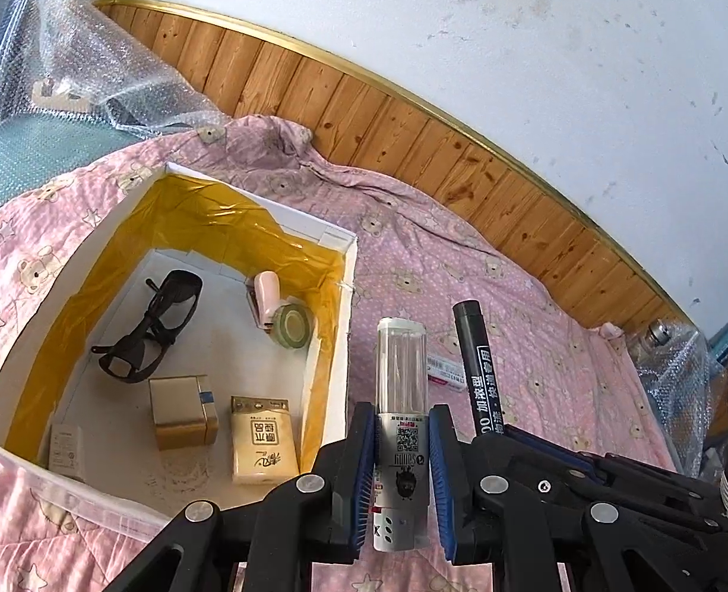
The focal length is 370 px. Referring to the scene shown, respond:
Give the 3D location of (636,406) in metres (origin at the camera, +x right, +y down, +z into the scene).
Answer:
(0.628, 0.250, 0.646)

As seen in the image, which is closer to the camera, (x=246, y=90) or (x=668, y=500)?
(x=668, y=500)

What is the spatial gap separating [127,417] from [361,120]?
2.027 ft

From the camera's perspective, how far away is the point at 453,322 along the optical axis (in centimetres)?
56.7

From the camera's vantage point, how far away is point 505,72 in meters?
0.544

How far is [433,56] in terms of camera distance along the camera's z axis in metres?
0.553

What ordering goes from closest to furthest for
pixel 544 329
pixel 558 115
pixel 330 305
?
pixel 330 305
pixel 558 115
pixel 544 329

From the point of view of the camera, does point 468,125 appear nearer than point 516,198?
Yes

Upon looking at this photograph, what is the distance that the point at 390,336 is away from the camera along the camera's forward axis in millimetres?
124

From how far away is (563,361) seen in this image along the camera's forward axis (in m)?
0.658

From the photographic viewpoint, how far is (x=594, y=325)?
83.2 cm

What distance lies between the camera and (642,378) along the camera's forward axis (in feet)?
2.566

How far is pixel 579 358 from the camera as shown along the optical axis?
0.694m

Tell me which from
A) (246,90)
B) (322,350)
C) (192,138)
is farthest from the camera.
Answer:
(246,90)

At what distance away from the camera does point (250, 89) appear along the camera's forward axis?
0.628 m

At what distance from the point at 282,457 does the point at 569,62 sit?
755 mm

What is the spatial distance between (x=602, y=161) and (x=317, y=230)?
61.5 centimetres

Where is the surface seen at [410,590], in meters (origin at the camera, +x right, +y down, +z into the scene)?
(0.034, 0.261, 0.245)

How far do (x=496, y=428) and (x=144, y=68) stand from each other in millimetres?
810

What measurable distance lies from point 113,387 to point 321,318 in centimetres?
23.1

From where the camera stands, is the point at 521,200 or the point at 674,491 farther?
the point at 521,200

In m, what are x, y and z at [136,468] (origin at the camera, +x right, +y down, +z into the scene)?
(-0.188, 0.133, 0.228)

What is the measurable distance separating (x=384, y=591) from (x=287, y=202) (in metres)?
0.543
